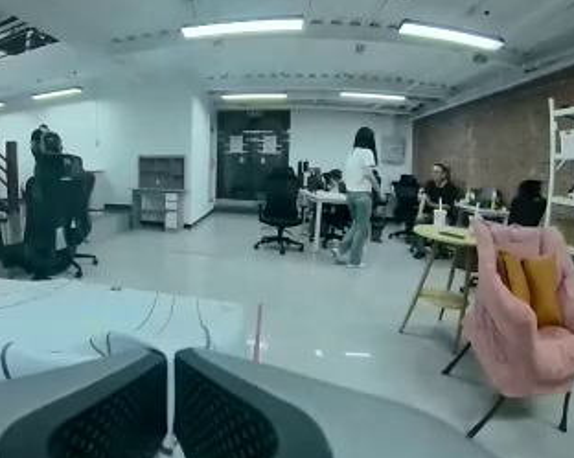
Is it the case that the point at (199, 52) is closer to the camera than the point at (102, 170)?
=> Yep
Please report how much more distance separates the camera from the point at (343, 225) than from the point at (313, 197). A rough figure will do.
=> 0.6 m
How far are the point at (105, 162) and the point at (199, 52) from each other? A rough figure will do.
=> 2.6 m
